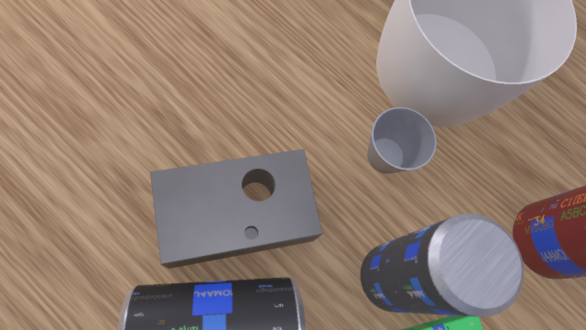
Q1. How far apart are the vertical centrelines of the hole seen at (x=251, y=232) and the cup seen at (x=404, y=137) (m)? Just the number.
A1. 0.14

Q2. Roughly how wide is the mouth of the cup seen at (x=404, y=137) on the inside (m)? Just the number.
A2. 0.05

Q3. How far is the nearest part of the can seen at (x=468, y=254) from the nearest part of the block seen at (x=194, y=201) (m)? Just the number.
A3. 0.04

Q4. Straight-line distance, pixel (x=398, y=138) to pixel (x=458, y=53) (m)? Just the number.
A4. 0.11

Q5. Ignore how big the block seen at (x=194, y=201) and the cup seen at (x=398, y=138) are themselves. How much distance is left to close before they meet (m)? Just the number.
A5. 0.05

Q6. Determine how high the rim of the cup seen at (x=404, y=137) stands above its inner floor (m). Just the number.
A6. 0.04

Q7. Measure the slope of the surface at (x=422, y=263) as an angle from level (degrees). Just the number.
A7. 90

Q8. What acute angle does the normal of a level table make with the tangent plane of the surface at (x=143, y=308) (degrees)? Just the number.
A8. 53

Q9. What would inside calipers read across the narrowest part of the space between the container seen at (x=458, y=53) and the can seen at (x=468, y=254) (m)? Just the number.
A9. 0.11

